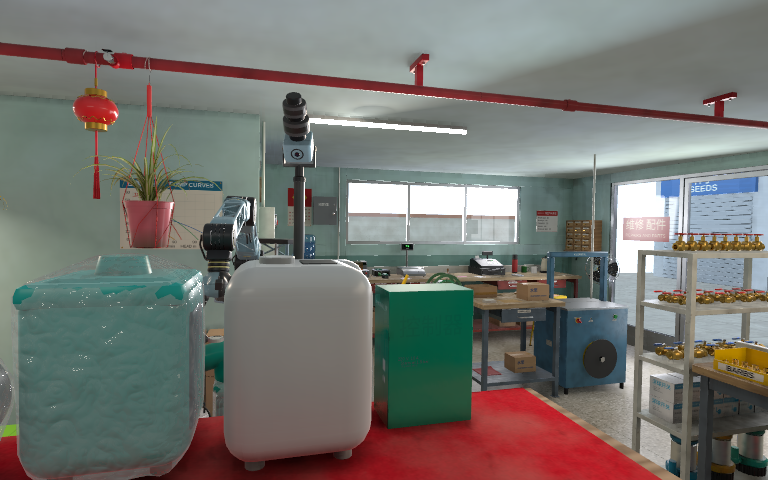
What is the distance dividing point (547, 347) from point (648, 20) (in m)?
3.260

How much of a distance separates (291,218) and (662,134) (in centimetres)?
404.5

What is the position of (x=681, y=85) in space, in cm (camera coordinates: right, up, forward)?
(156.0, 81.0, 235.1)

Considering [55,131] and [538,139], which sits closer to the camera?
[55,131]

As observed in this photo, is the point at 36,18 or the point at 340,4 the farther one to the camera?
the point at 36,18

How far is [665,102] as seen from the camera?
266.8cm

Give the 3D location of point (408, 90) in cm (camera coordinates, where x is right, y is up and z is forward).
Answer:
(11.0, 66.9, 200.5)

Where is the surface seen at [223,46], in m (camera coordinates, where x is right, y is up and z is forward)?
(-0.686, 0.827, 1.916)

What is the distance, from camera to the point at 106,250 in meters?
2.864

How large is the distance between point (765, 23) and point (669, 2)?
1.519 feet

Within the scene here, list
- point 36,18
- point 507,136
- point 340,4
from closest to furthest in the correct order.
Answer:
point 340,4 → point 36,18 → point 507,136

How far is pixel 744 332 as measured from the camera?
8.829 feet

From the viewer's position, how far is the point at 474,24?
1.676 meters

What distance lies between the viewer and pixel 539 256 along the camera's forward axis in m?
6.687

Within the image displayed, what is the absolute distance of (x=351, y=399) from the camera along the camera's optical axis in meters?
0.806

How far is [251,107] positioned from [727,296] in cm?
299.8

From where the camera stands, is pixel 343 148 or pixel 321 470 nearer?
pixel 321 470

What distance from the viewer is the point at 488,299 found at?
12.624ft

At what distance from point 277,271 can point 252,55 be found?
61.41 inches

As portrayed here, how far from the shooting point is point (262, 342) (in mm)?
760

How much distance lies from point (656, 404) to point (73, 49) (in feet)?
10.393

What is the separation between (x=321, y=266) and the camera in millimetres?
835

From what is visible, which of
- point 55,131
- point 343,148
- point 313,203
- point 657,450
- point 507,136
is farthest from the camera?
point 313,203
